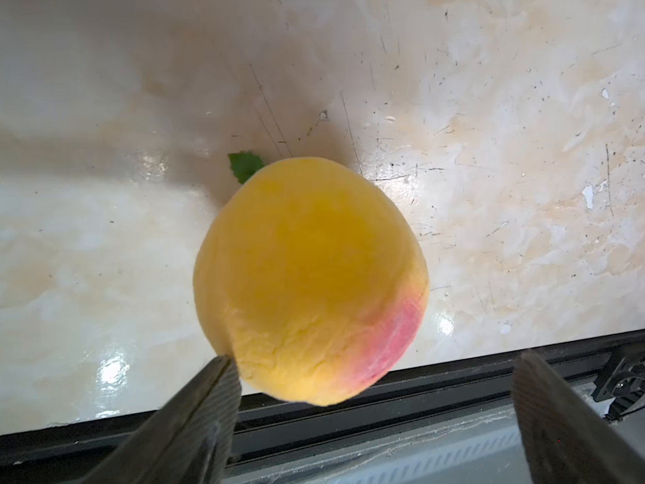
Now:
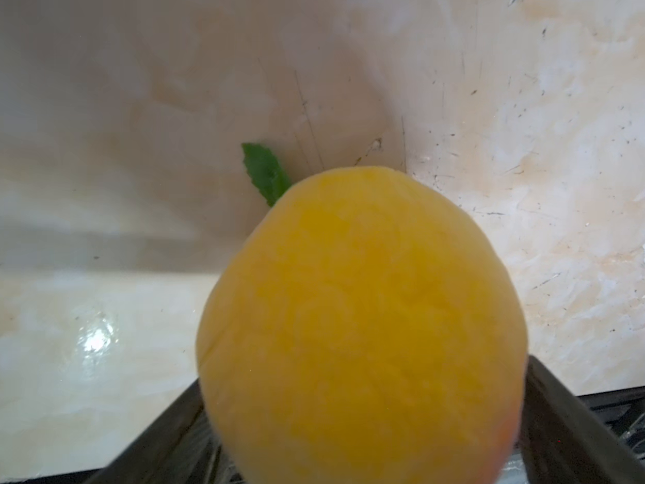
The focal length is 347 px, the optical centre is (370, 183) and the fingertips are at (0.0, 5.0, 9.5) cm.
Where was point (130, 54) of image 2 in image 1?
[125, 60]
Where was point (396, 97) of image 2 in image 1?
[333, 76]
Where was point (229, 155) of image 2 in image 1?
[207, 131]
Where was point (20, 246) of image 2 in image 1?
[55, 215]
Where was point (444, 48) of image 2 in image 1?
[365, 34]
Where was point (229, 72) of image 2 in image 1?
[200, 67]
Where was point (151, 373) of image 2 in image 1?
[163, 323]
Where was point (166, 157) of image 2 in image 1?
[159, 136]
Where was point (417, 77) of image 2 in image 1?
[348, 59]
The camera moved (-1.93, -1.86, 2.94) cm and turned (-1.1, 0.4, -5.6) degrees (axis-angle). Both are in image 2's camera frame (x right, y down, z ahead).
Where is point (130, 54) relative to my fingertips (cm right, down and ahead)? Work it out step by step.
Match in image 1: (125, 60)
Lens distortion: small, but non-square pixels can throw off triangulation
Depth ≈ 8.0 cm
Right of the camera ≈ -5.5 cm
Down from the camera ≈ -2.8 cm
From the fingertips = (right, down, depth) - fingertips = (-5.5, -2.8, 8.0) - (0.0, 5.0, 9.5) = (-5.5, -7.8, -1.5) cm
Would closing now pinch that exact spot? no
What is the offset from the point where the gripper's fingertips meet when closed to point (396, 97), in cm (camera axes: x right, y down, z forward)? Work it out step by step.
Match in image 1: (333, 76)
Lens distortion: small
Without the rotation = (333, 76) rotated by (1.1, -0.4, 5.6) degrees = (341, 65)
Parallax in x = 341 - 396 = -55 px
Pixels from centre = 341 - 370 = -29 px
Depth = (focal length * move right - pixels from centre * move ahead) / parallax = (347 * (-1.93) - (-29) * 2.94) / (-55) = (-669.71 - (-85.26)) / (-55) = -584.45 / (-55) = 10.6 cm
Right of the camera = (x - centre x) * depth / focal length = (396 - 370) * 10.6 / 347 = 0.8 cm
Down from the camera = (y - centre y) * depth / focal length = (97 - 183) * 10.6 / 347 = -2.6 cm
From the fingertips = (right, down, depth) - fingertips = (0.8, -2.6, 10.6) - (0.0, 5.0, 9.5) = (0.8, -7.6, 1.1) cm
Would closing now pinch that exact spot? no
